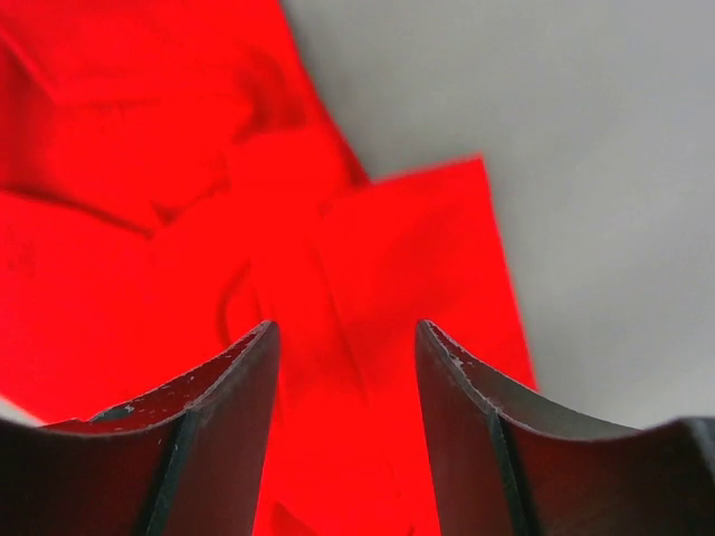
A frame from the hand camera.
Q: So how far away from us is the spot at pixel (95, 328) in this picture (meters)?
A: Approximately 0.213 m.
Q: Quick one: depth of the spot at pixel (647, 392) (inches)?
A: About 9.6 in from the camera.
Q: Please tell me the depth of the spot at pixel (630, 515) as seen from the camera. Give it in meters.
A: The spot at pixel (630, 515) sits about 0.041 m away.
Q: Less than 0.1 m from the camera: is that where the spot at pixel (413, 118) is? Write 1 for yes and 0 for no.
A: 0
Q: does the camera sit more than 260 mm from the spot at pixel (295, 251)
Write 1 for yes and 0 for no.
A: 0
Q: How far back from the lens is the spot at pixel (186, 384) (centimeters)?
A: Close to 9.0 cm.
